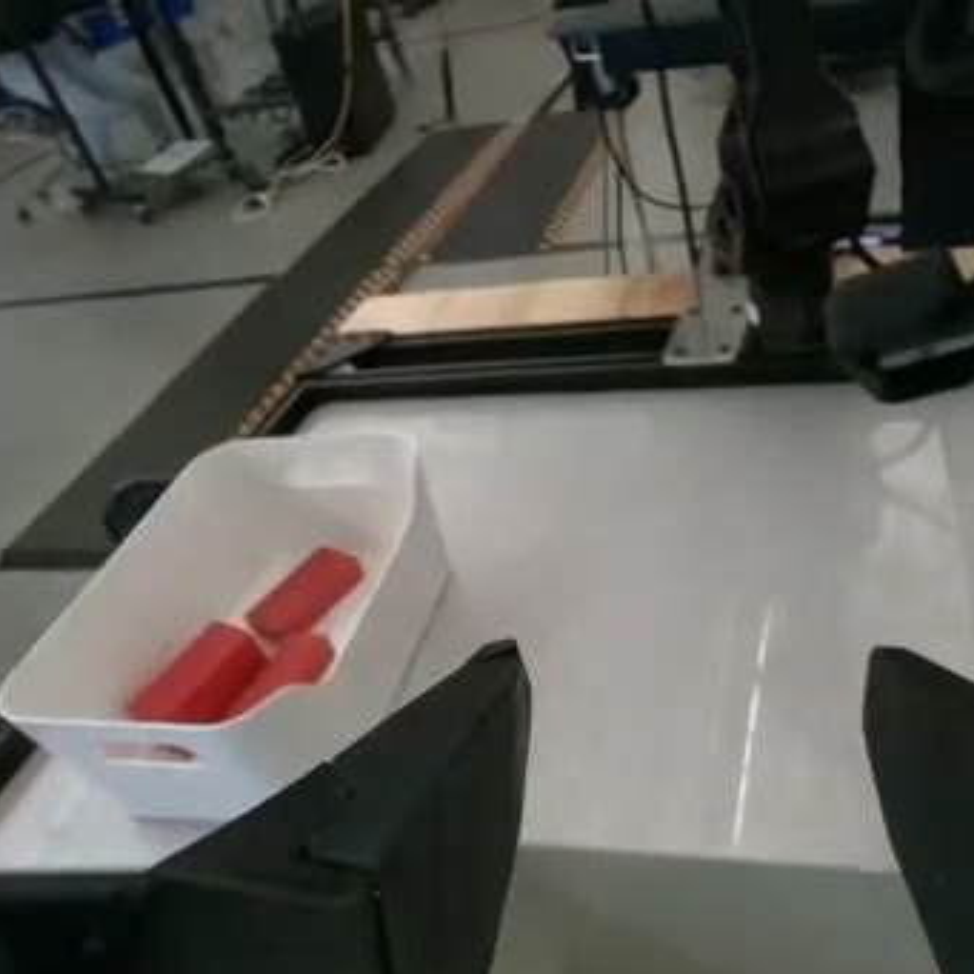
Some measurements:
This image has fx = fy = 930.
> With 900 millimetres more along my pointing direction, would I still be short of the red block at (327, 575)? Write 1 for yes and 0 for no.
0
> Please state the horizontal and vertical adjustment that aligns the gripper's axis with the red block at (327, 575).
The sideways and vertical offset from the gripper's axis to the red block at (327, 575) is 172 millimetres left and 147 millimetres down.
